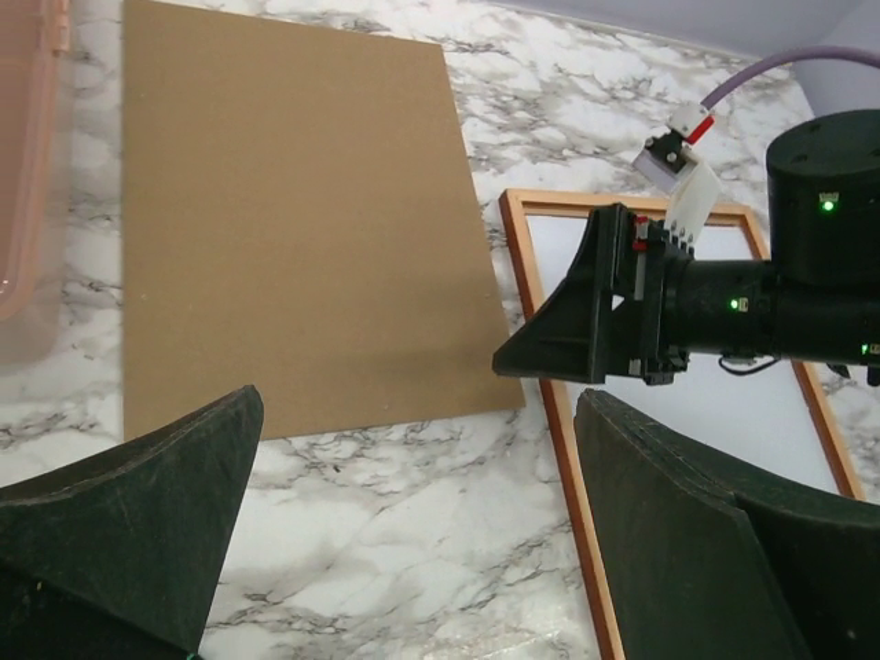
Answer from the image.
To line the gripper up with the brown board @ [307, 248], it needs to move 10.7 cm left.
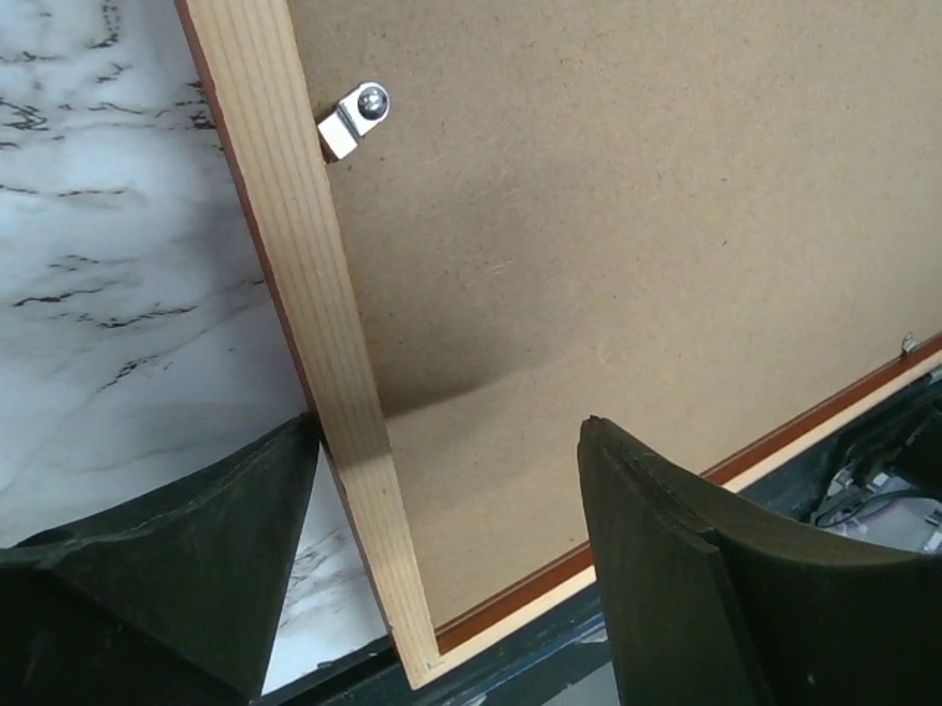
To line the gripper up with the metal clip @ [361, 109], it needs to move 1.6 cm left.
